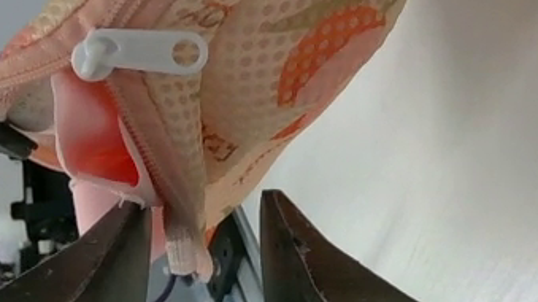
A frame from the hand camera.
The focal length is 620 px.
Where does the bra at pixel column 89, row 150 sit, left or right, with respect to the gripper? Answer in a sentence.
To reach the bra at pixel column 89, row 150, the hand has to go left.
